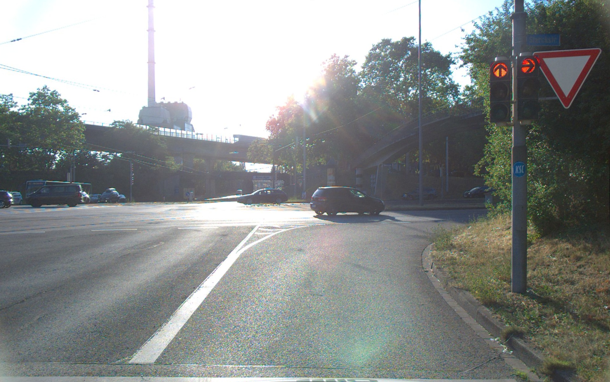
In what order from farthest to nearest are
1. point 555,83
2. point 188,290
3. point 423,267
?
point 423,267 > point 188,290 > point 555,83

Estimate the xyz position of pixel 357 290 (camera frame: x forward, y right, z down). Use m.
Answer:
(7.72, 0.71, 1.47)

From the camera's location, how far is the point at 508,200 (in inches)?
493

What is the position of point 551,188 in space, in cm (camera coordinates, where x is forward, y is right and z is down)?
(994, 468, 2)

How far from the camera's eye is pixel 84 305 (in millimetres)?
6686

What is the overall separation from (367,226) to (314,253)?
8369 mm

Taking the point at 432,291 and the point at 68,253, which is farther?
the point at 68,253

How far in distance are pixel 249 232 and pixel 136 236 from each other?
3622mm

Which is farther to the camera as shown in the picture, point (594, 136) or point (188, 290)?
point (594, 136)

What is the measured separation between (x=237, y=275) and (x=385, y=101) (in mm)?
66666

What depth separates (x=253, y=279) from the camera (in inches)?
339

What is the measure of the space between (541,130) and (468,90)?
73.3 metres

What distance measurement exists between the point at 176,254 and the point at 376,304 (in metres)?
6.31

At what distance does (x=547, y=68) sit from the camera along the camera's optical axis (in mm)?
6836

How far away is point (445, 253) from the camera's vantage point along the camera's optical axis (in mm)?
11051

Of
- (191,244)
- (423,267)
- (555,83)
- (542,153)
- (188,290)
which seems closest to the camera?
(555,83)

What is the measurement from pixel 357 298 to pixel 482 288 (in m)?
1.69

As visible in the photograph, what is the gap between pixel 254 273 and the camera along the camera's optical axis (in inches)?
358

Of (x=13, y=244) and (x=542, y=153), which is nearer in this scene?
(x=542, y=153)

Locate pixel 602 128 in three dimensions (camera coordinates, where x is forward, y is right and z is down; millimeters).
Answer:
(8339, 4757, -918)

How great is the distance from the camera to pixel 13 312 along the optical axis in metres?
6.28

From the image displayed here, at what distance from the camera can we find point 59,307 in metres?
6.57

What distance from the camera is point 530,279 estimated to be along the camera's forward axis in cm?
779
